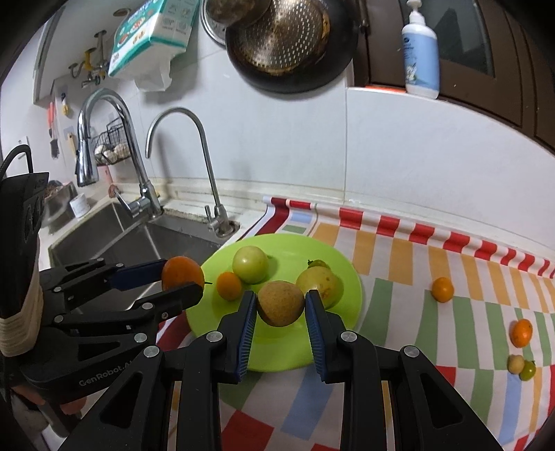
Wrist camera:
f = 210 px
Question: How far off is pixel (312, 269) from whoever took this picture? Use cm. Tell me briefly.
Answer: Depth: 23.4 centimeters.

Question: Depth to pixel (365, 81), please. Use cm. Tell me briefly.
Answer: Close to 28.1 centimeters.

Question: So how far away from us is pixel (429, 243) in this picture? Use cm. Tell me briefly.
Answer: Depth: 31.1 centimeters.

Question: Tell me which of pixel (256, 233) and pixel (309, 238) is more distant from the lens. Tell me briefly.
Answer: pixel (256, 233)

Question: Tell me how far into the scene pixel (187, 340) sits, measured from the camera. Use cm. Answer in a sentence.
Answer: Its depth is about 21.3 centimeters.

